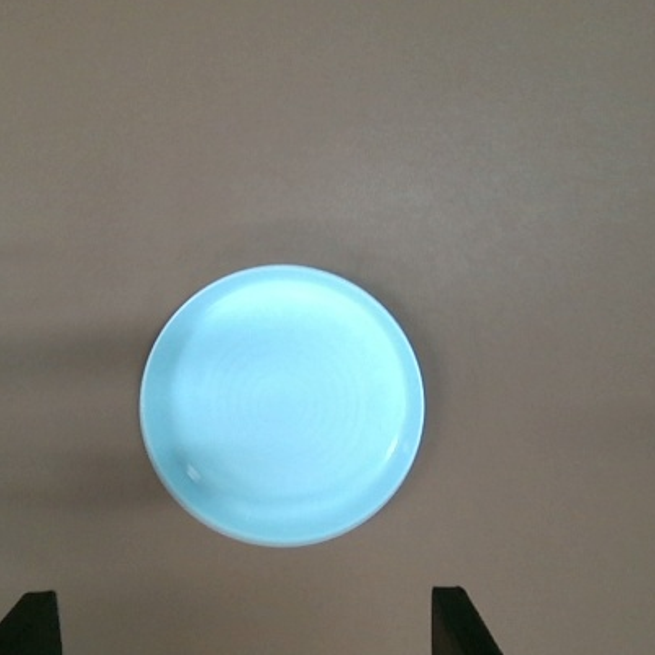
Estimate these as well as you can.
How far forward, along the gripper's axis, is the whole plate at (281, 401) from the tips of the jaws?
25.9 cm.
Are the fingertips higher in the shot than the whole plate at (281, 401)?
No.
